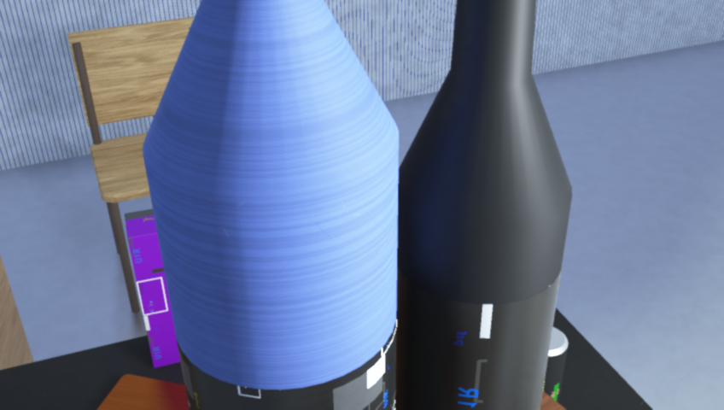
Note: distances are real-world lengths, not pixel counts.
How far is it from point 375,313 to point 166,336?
781mm

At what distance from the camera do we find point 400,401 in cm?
36.9

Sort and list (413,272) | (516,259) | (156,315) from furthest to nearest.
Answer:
(156,315)
(413,272)
(516,259)

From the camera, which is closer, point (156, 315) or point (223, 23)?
point (223, 23)

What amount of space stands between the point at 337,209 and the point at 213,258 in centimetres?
4.3

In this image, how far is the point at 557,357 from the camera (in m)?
0.84

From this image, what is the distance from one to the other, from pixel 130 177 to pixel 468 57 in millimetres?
2254

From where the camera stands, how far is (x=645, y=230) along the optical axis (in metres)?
2.94

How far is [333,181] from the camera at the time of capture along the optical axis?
0.751 ft

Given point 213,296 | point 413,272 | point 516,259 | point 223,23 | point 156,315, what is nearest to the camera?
point 223,23

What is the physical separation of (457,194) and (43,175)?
11.239 ft

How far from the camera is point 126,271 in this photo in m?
2.45

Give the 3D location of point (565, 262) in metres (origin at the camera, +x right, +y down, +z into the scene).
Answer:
(0.746, 0.211, 2.756)

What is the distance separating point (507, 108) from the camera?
0.29 m

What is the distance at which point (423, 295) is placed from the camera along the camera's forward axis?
0.32 m

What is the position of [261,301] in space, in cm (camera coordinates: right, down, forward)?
(-3.2, 3.1, 24.4)

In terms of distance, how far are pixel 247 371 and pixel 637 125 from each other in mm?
3792

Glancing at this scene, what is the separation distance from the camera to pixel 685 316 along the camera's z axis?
2485 mm

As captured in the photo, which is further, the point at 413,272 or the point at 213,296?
the point at 413,272

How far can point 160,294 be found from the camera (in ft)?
3.14

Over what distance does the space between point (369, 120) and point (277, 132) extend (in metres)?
0.03

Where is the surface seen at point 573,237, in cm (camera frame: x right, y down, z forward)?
(81.5, 12.3, 290.1)
